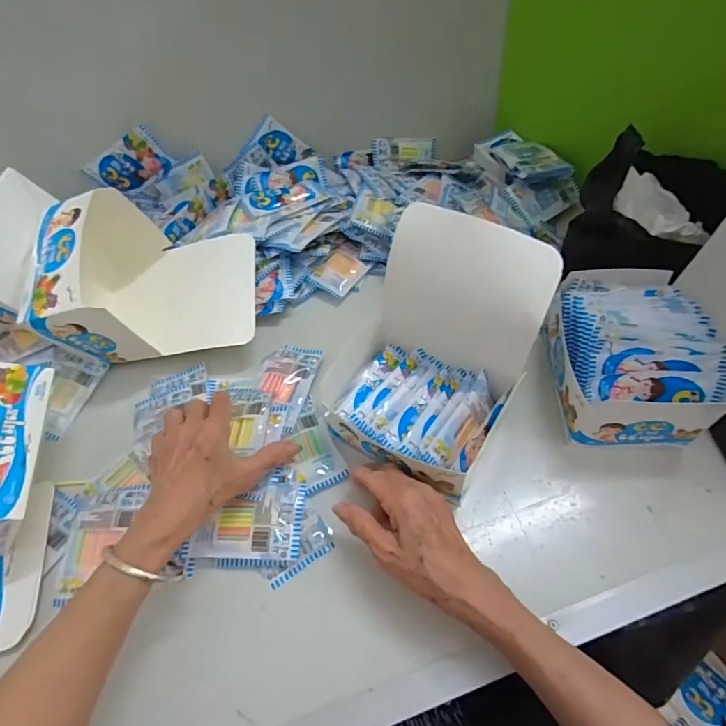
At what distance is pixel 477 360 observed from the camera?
427mm

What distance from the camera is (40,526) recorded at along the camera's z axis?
416 mm

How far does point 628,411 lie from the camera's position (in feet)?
1.268

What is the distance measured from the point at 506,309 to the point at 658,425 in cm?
16.4

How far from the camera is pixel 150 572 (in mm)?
314

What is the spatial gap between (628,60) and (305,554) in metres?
0.658

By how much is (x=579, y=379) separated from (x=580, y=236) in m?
0.211

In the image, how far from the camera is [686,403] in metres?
0.373

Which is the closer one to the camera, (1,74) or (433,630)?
(433,630)

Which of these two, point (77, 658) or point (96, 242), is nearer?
point (77, 658)

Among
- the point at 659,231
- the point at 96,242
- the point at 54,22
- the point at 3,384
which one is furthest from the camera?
the point at 54,22

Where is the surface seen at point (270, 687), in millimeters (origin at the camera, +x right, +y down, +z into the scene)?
(-71, 248, 347)

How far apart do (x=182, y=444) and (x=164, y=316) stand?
0.202 meters

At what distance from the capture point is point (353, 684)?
0.341 m

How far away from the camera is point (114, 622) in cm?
29.3

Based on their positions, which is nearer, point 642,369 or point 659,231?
point 642,369

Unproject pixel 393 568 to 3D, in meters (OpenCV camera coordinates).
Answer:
(0.022, 0.149, 0.328)

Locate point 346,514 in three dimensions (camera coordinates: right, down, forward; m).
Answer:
(-0.014, 0.123, 0.367)

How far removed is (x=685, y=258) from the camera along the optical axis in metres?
0.422

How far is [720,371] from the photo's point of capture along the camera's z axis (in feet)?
1.207

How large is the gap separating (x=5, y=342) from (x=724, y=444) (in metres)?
0.753

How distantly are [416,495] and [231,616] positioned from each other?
18.8 centimetres

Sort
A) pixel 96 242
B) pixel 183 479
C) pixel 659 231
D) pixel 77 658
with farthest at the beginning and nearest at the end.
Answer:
1. pixel 96 242
2. pixel 659 231
3. pixel 183 479
4. pixel 77 658
